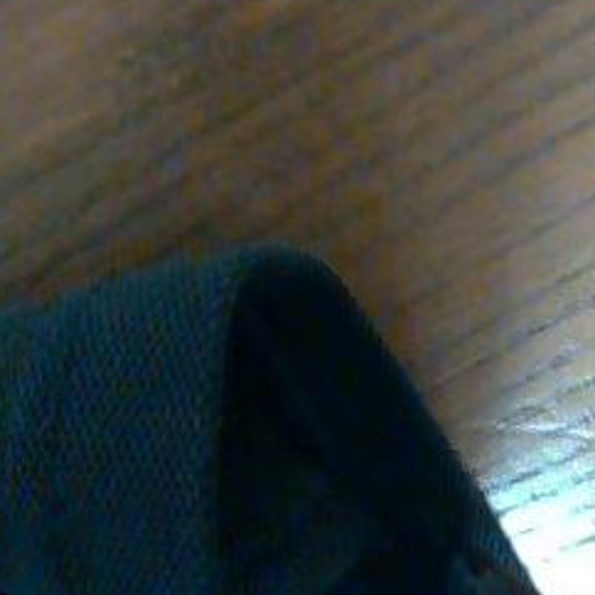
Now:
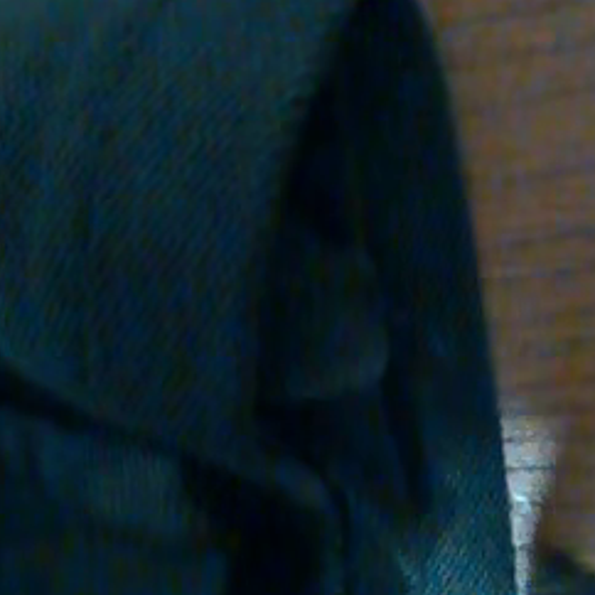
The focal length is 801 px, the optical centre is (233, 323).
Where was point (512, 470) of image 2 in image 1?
[510, 540]
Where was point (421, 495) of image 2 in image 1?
out of view
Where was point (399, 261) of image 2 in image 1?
[336, 413]
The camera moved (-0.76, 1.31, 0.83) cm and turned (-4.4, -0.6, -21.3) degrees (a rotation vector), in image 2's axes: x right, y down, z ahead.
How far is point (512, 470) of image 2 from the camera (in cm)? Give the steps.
In image 1: (510, 540)
Lens distortion: small
Corrected for the turn = (510, 540) rotated by (4.4, 0.6, 21.3) degrees = (428, 562)
Shift in y = 562 - 470 = 92 px
Pixels from centre = 562 - 323 = 239 px
Depth = (focal length * move down - pixels from centre * move ahead) / shift = (801 * 1.31 - 239 * 0.83) / 92 = (1049.31 - 198.37) / 92 = 850.94 / 92 = 9.2 cm
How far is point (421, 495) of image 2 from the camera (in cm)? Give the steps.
In image 1: out of view, so can't triangulate
Estimated depth ~ 8.4 cm
